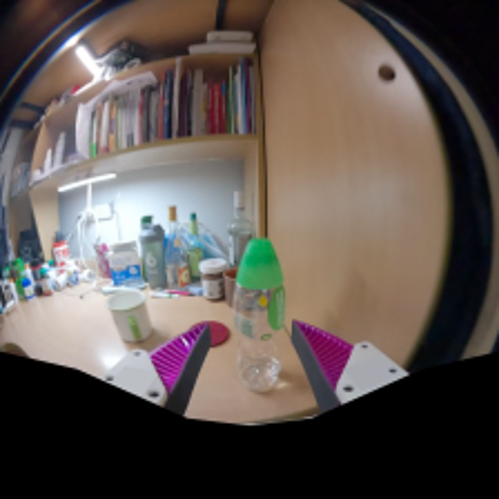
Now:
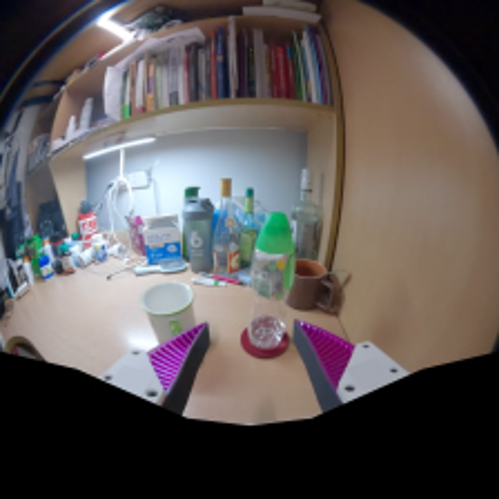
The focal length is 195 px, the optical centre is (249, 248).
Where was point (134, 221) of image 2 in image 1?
[101, 248]
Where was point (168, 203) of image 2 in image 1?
[127, 232]
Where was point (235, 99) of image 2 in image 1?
[176, 139]
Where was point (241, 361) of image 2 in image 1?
hidden
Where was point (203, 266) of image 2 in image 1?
[159, 282]
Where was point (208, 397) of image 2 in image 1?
hidden
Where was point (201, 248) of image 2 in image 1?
[156, 267]
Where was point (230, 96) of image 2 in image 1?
[172, 137]
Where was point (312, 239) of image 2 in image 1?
hidden
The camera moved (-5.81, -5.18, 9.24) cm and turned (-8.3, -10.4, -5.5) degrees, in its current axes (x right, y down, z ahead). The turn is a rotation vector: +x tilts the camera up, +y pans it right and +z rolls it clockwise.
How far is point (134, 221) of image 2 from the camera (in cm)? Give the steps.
In image 1: (101, 248)
Lens distortion: too large to triangulate
Estimated depth ~ 59.2 cm
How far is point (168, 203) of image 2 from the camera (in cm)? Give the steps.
In image 1: (127, 232)
Lens distortion: too large to triangulate
Estimated depth ~ 79.2 cm
